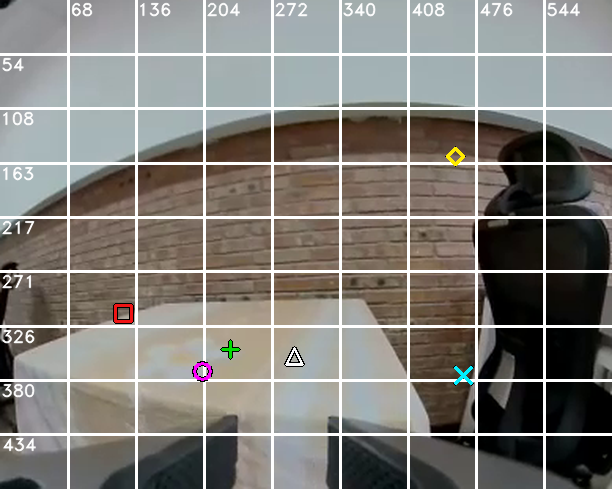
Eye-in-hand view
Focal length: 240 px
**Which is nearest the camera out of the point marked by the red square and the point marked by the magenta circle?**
point marked by the magenta circle

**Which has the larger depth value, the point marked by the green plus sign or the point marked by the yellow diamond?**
point marked by the yellow diamond

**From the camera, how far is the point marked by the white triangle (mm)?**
355

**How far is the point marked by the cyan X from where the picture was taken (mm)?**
867

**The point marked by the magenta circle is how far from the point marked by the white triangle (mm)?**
151

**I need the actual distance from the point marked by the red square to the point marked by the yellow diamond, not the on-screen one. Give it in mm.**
1775

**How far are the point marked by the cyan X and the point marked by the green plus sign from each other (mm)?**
1049

